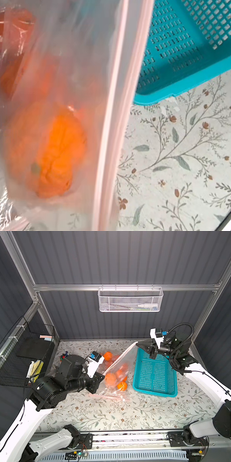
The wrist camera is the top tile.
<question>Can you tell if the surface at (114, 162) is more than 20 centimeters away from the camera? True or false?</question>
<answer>false</answer>
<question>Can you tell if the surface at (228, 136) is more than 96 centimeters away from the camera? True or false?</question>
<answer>false</answer>
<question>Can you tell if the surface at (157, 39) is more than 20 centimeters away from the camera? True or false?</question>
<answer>true</answer>
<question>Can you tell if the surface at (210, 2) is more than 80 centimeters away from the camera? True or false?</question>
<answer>false</answer>
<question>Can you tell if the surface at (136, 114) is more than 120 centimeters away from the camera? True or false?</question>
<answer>false</answer>
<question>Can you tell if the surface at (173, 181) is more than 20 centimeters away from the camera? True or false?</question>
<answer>true</answer>
